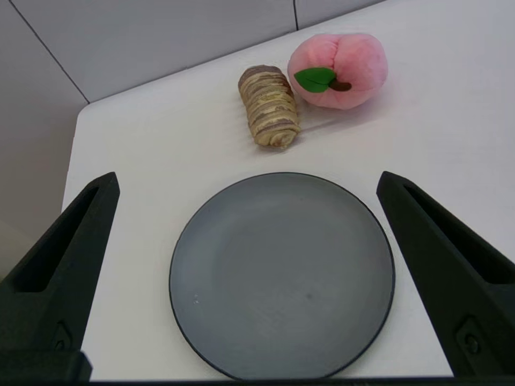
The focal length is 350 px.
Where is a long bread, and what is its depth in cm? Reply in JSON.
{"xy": [268, 105], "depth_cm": 44.7}
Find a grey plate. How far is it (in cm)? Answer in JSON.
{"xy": [281, 273], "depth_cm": 35.7}
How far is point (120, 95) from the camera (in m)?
0.64
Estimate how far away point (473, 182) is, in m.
0.36
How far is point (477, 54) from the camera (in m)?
0.45
